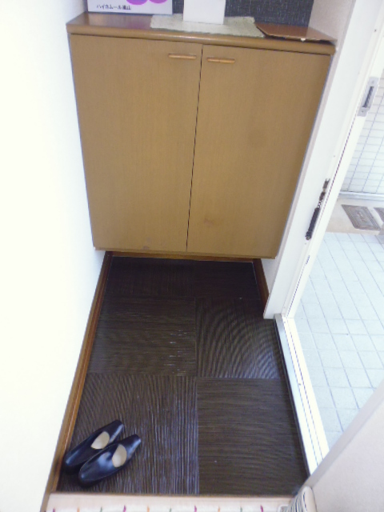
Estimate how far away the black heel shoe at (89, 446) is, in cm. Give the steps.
Edges: (63, 469), (121, 421)
Real size across the view ≈ 27.2 cm
Apparent size = √((121 - 63)² + (469 - 421)²) = 75 px
Focal length ≈ 360 px
Distance = focal length × real size / apparent size = 360 × 27.2 / 75 = 130.6 cm
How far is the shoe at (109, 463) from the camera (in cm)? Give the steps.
Edges: (79, 482), (141, 440)
Real size across the view ≈ 25.5 cm
Apparent size = √((141 - 79)² + (482 - 440)²) = 75 px
Distance = focal length × real size / apparent size = 360 × 25.5 / 75 = 122.4 cm
